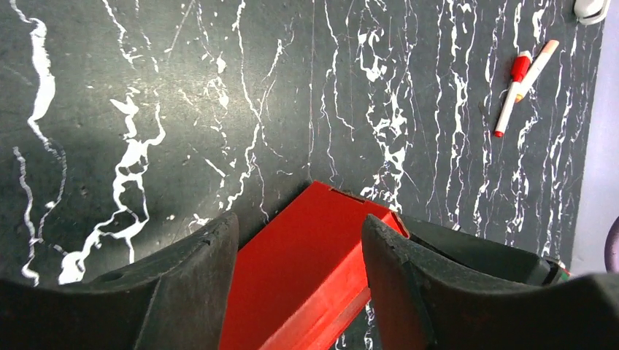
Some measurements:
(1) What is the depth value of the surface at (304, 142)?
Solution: 24.2cm
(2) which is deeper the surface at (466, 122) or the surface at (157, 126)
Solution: the surface at (466, 122)
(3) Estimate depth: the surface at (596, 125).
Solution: 56.5cm
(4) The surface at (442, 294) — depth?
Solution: 6.3cm
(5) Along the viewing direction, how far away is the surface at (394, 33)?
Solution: 27.8cm
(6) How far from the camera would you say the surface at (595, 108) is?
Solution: 56.3cm
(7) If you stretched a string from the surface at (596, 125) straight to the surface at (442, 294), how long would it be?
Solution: 72.1cm
